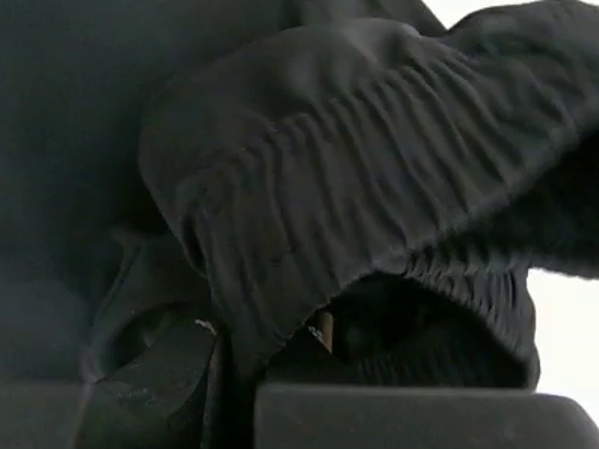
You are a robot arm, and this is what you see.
Camera-to-point at column 380, row 3 range? Round it. Answer: roughly 25 cm
What distance separates the point at column 380, row 3 from the point at column 233, row 192? Round it. Answer: roughly 18 cm
Looking at this photo, would you say the point at column 269, row 240 is nearer to the camera than the point at column 91, row 193? Answer: yes
From the camera's point of view, is the point at column 301, row 11 more than 50 cm away? Answer: no
Could you tell me how far apart the point at column 91, row 193 and the point at column 215, row 244 really are? Round it. Answer: roughly 14 cm
From the camera's point of view, is the point at column 233, row 192 more than 15 cm away? Answer: no
what depth is the point at column 36, row 228 at
Round it. Answer: roughly 23 cm
